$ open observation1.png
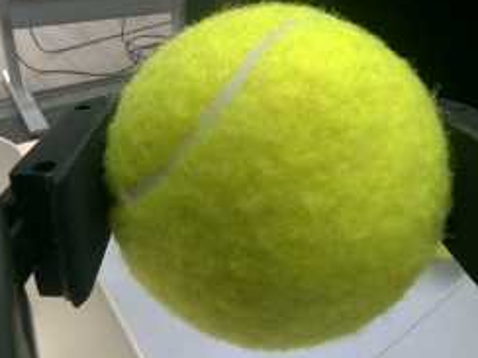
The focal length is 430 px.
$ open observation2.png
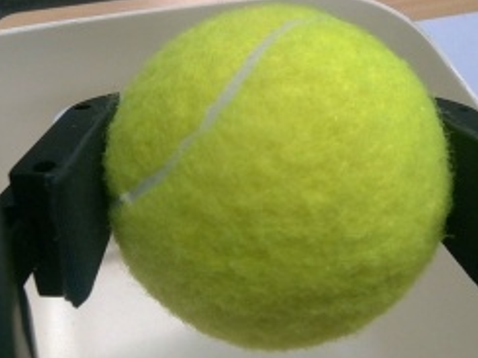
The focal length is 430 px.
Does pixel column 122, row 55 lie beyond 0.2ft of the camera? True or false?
True.
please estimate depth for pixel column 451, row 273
0.5ft.
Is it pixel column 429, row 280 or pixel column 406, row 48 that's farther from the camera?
Pixel column 429, row 280.
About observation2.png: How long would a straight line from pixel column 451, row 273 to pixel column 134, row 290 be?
0.5ft.
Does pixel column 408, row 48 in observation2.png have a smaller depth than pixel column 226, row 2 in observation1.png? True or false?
True.
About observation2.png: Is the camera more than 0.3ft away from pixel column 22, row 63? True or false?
True.
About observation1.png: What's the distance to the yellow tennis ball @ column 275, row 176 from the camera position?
0.2ft.
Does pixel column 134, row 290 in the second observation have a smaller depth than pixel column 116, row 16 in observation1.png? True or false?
True.
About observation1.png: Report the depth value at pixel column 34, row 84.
6.1ft.
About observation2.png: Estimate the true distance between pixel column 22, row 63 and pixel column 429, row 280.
0.6ft.
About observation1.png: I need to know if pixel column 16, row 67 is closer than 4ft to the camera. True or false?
False.
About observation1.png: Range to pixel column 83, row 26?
8.0ft.
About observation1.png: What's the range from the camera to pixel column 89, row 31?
7.8ft.
